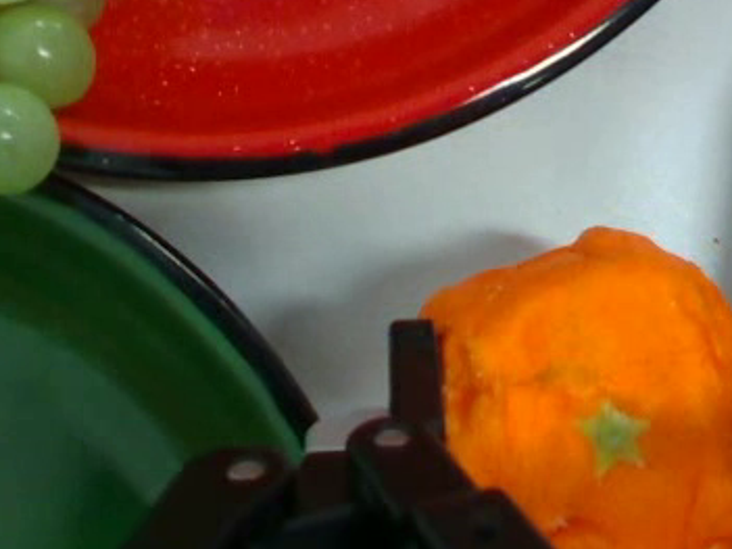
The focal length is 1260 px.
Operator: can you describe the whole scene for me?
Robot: a dark gripper is next to a lumpy orange object with a green star-shaped mark, on a pale surface. a red dish with a dark rim is at the top and a green one is at the lower left. some green grapes show in the top left corner.
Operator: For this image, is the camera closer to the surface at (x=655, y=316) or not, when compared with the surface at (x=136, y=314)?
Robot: yep
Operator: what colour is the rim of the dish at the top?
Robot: the rim is black.
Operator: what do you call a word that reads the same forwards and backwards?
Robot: a palindrome
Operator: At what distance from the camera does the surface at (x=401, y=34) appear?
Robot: 10 inches
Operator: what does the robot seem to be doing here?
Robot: reaching for the orange fruit-like object
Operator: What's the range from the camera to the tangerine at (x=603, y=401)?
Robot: 7 inches
